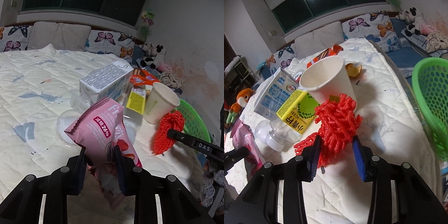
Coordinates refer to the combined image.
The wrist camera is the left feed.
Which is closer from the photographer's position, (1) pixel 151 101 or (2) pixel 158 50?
(1) pixel 151 101

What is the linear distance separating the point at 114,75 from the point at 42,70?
247 millimetres

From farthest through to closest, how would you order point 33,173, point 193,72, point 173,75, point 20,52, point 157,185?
point 173,75 > point 193,72 > point 20,52 > point 33,173 > point 157,185

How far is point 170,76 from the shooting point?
1064mm

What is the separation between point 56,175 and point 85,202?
9.2 centimetres

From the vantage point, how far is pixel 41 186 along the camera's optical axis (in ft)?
0.18

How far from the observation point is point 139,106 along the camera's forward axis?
0.22 m

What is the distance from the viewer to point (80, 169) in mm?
76

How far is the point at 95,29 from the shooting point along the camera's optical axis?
992 mm

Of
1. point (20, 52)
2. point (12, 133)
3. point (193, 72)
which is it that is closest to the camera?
point (12, 133)

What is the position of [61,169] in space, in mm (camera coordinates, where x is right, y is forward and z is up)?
(-36, 70, -41)

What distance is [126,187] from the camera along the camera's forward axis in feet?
0.21

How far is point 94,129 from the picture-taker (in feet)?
0.36

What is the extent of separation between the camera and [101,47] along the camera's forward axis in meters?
1.05

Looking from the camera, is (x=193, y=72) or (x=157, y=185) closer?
(x=157, y=185)

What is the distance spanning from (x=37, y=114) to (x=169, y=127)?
0.897 feet

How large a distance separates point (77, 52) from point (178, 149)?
22.18 inches

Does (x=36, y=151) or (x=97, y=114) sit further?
(x=36, y=151)

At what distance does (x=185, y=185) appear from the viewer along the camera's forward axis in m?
0.18

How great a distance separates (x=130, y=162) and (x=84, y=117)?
61 millimetres

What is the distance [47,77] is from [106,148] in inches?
10.78

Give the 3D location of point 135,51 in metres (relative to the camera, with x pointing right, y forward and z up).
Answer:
(0.307, 1.308, 0.770)

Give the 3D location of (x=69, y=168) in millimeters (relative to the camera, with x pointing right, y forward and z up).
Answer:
(-30, 74, -41)
